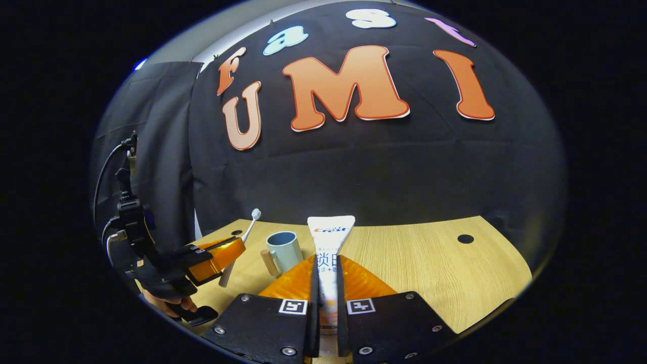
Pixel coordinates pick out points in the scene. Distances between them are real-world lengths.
[request] distance from the spot at (370, 85) to the spot at (386, 255)?
[reply] Approx. 50.6 cm
[request] does the camera sit more than 62 cm from the spot at (370, 85)
(yes/no)
[reply] No
[request] Need depth of the spot at (432, 285) from the camera.
[reply] Approx. 20.4 cm
[request] Is the spot at (281, 132) nearer to the point the photo was taken from than the spot at (463, 167)? (yes/no)
[reply] No
[request] Camera distance of the spot at (386, 255)?
[reply] Approx. 34.6 cm
[request] What's the z-distance of the spot at (349, 187) from the camera?
[reply] Approx. 49.4 cm
[request] Tell me how far into the scene the spot at (436, 143) sits, measured from the camera.
[reply] Approx. 34.9 cm
